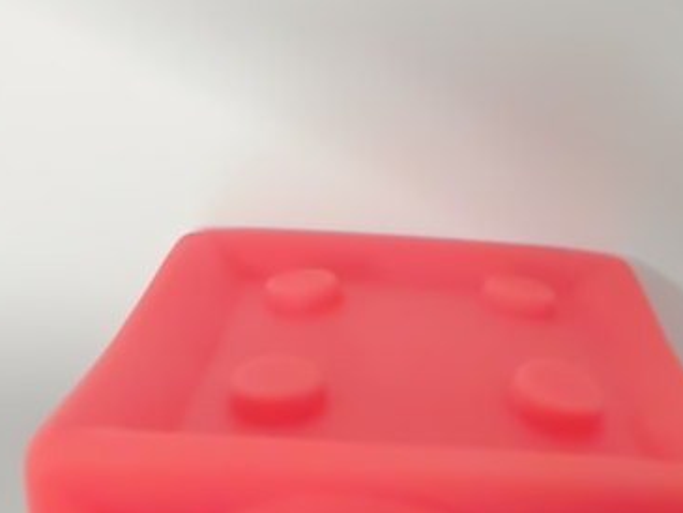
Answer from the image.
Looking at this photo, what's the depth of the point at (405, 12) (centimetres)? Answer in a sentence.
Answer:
Looking through the camera, the point at (405, 12) is about 10.7 centimetres away.
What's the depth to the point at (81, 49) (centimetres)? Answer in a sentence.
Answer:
From where the picture was taken, the point at (81, 49) is about 11.1 centimetres away.
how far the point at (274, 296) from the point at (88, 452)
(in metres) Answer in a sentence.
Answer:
The straight-line distance between the point at (274, 296) and the point at (88, 452) is 0.028 metres.
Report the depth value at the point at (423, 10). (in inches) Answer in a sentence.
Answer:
From the lens, the point at (423, 10) is about 4.2 inches away.
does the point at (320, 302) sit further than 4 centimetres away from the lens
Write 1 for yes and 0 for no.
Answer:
1
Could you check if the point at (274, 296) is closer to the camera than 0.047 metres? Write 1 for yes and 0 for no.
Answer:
0
